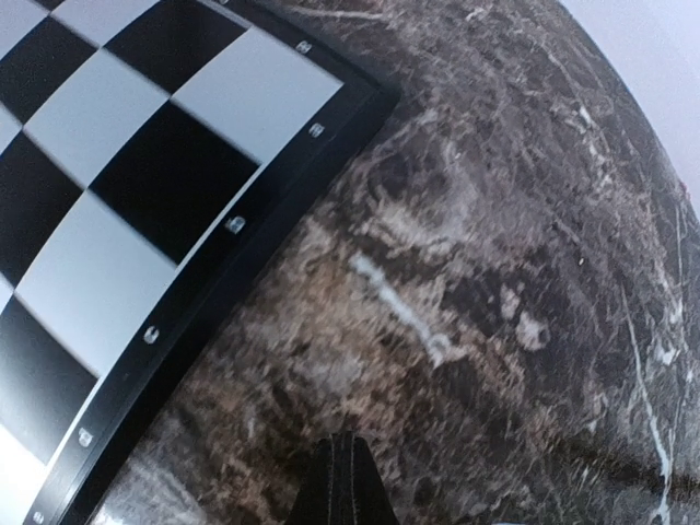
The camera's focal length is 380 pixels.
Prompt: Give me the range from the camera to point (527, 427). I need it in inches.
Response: 4 in.

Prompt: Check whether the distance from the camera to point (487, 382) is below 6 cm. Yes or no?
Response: no

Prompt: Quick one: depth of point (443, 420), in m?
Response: The camera is 0.11 m from point (443, 420).

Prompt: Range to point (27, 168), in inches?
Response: Its depth is about 3 in.

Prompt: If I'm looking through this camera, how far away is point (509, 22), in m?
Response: 0.14 m or so.

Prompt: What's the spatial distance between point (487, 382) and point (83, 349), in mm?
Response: My estimate is 115 mm.

